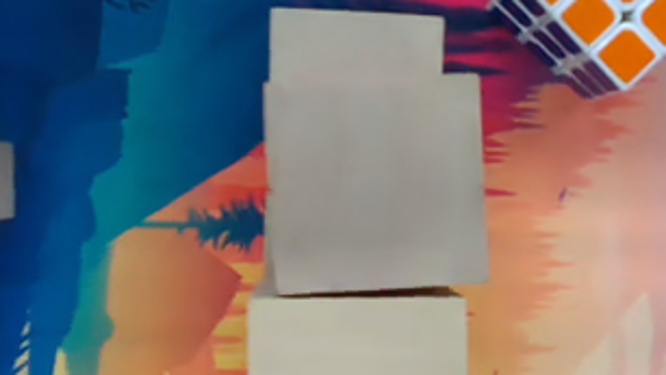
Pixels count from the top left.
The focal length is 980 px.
Does the surface at <491, 89> lie farther from the camera than the surface at <319, 202>?

yep

Find the distance between the surface at <367, 341> and the camera. Use a full sentence.

Seen from the camera, the surface at <367, 341> lies at a depth of 10.7 inches.

What is the distance between the camera and the surface at <645, 291>? Use a full sentence.

Looking through the camera, the surface at <645, 291> is about 15.5 inches away.

How far is the surface at <367, 341> located from the surface at <319, 202>? Use a full sentence.

The straight-line distance between the surface at <367, 341> and the surface at <319, 202> is 1.6 inches.

If I'm looking through this camera, how far away is the surface at <178, 94>? Use a full sentence.

The camera depth at the surface at <178, 94> is 15.1 inches.

Could you tell me how far apart the surface at <645, 291> and the surface at <491, 89> really are? Use a full sentence.

The surface at <645, 291> and the surface at <491, 89> sit about 4.0 inches from each other.

